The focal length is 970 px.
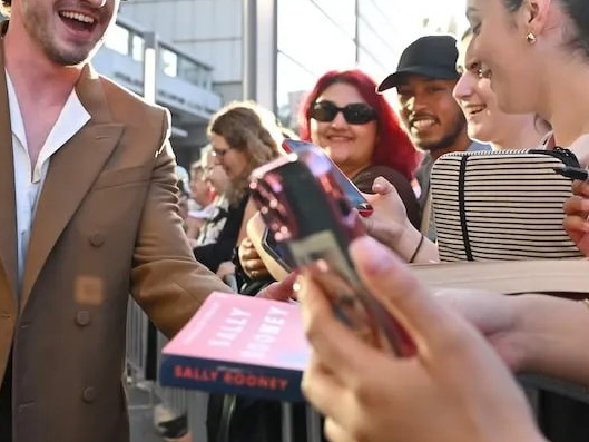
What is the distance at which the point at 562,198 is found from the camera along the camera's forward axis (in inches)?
71.5

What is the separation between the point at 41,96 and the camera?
2790 mm

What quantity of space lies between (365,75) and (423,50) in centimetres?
37

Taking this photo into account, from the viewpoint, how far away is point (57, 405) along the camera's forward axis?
2.54 meters

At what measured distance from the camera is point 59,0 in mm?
2798

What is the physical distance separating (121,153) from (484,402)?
2.01 m

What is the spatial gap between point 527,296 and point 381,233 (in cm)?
114

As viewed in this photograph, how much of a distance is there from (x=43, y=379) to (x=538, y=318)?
5.03 feet

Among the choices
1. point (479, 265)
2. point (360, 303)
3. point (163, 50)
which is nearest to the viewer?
point (360, 303)

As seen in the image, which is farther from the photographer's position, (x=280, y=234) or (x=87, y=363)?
(x=87, y=363)

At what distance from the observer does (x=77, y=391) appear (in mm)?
2563

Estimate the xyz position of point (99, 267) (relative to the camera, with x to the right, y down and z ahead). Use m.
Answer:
(-0.51, 0.12, 2.61)

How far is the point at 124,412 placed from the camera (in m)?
2.71

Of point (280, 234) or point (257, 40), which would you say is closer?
point (280, 234)

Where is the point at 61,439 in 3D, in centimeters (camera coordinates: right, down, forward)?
(-58, 54, 253)

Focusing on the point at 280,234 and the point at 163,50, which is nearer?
the point at 280,234

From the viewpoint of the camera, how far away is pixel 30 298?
8.25 feet

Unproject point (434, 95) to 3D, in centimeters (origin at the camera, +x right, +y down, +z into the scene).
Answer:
(63, -56, 427)

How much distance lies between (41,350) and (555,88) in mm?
1507

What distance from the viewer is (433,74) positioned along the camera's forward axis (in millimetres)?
4210

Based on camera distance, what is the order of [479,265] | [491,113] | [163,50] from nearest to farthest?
[479,265] → [491,113] → [163,50]

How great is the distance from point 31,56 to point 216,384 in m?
2.03

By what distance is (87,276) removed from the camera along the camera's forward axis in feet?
8.55
